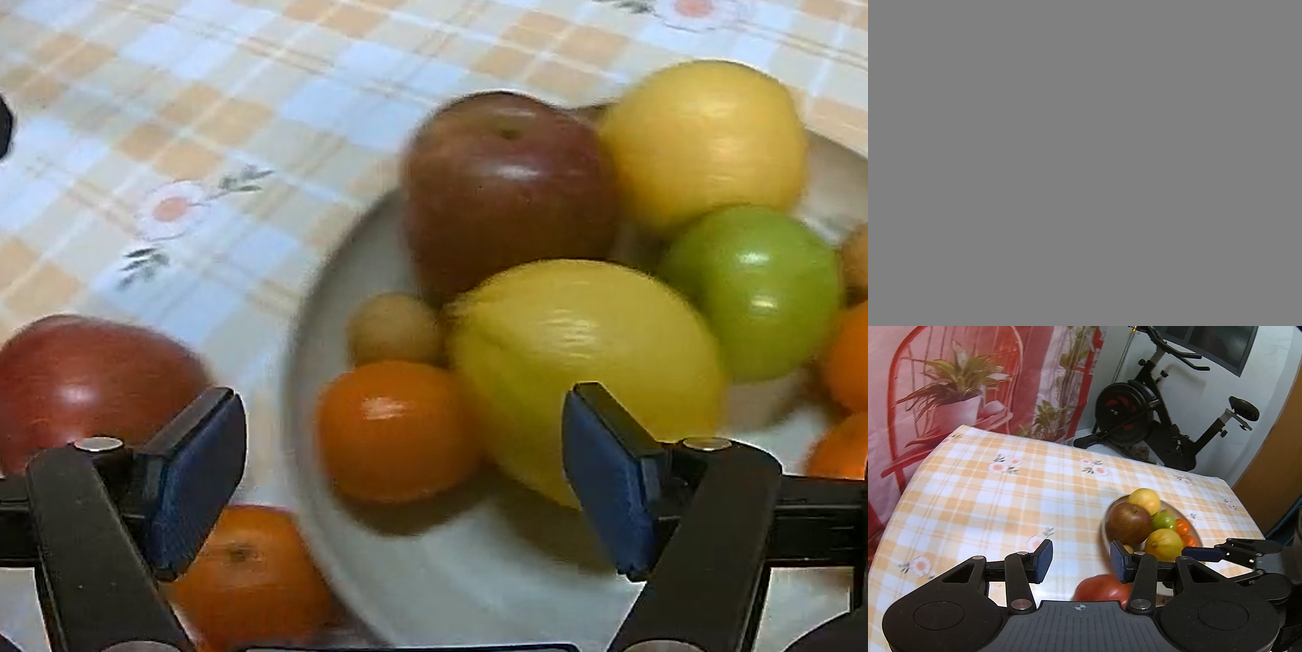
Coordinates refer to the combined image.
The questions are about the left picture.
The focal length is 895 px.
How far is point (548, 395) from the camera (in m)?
0.18
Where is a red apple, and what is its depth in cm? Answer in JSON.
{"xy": [85, 385], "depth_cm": 19.6}
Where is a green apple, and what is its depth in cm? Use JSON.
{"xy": [760, 284], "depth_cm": 20.2}
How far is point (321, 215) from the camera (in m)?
0.31
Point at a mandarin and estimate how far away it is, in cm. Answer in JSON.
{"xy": [254, 576], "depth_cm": 18.4}
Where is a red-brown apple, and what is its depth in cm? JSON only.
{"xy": [512, 195], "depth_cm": 21.7}
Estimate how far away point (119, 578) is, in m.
0.07
